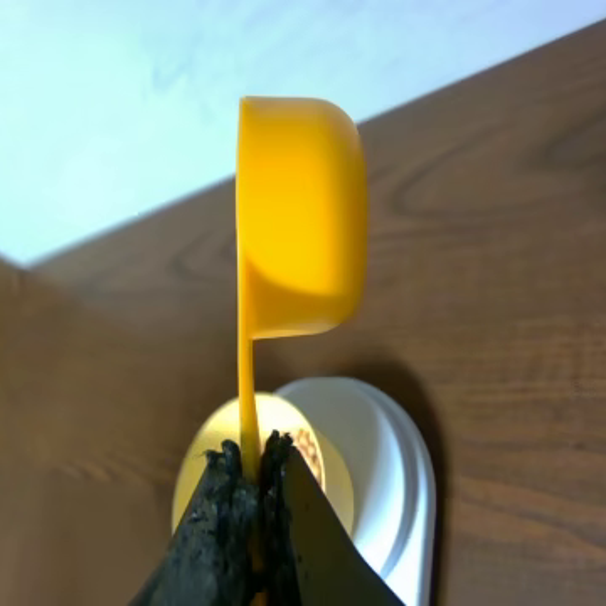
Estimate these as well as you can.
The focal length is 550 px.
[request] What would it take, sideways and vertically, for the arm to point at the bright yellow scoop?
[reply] 1.2 centimeters right, 4.4 centimeters up
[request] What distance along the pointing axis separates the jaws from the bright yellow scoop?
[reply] 4.1 centimeters
